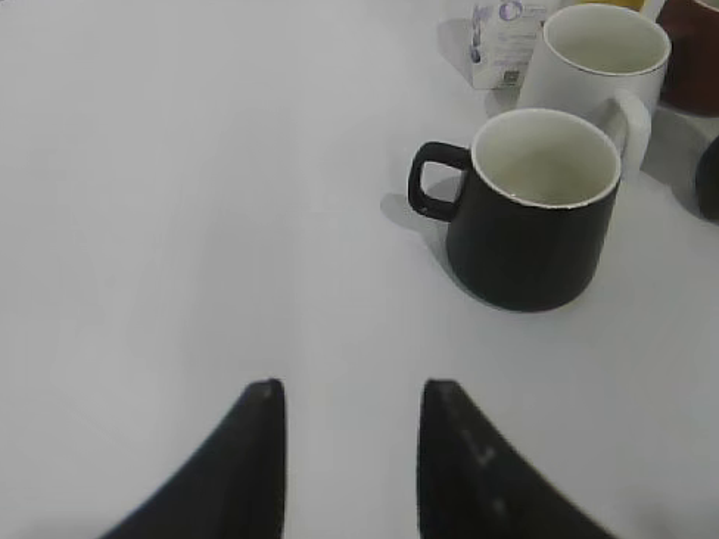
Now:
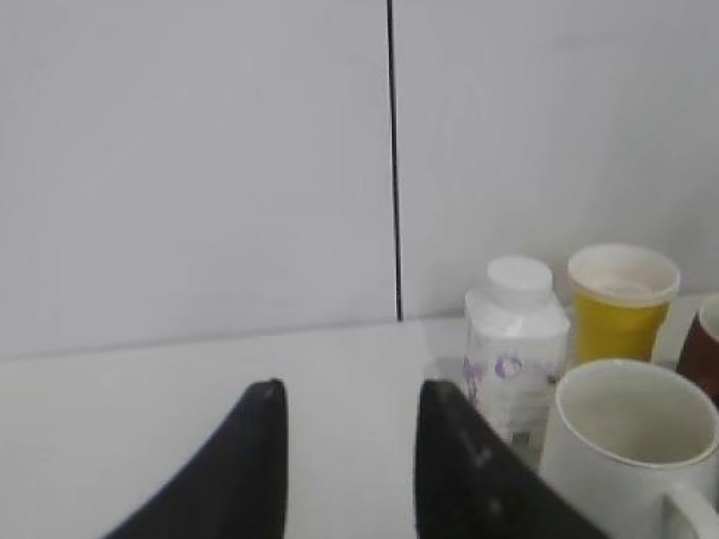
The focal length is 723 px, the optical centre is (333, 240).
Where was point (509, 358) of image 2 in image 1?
[512, 2]
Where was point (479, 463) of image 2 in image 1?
on the gripper
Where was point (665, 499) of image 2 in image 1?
[611, 100]
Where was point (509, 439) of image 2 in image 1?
[501, 77]
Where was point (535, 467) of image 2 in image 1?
[519, 100]
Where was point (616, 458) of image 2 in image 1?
[580, 67]
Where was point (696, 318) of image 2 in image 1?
out of view
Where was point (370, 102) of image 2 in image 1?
out of view
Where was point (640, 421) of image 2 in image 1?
[609, 57]
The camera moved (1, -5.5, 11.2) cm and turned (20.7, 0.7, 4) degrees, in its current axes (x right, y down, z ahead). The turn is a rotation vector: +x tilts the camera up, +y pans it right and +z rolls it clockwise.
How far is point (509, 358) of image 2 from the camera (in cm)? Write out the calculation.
In image 1: (512, 2)
Lens distortion: small
Without the rotation = (512, 2) rotated by (-20.7, -0.7, -4) degrees = (486, 261)
Shift in y = 261 - 358 = -97 px
Pixels from centre = 261 - 240 = 21 px
Depth = (focal length × move down - pixels from centre × move ahead) / shift = (723 × (-5.5) - 21 × 11.2) / (-97) = (-3976.5 - 235.2) / (-97) = -4211.7 / (-97) = 43.4 cm
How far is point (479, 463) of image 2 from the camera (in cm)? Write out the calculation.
In image 1: it moves with the camera, so can't triangulate
Estimated depth ≈ 8.9 cm
